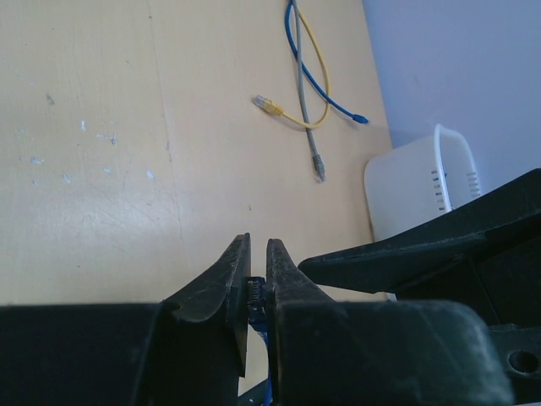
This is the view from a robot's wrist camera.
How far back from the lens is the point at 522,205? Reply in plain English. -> The depth of the point at 522,205 is 14.2 cm.
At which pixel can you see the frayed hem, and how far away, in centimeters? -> The camera can't see the frayed hem from here.
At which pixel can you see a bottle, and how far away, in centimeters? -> I don't see the bottle anywhere in the frame.
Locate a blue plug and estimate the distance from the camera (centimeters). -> 252,292, 12.1 cm
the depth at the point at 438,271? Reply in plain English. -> The depth of the point at 438,271 is 16.7 cm.
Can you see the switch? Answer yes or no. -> No
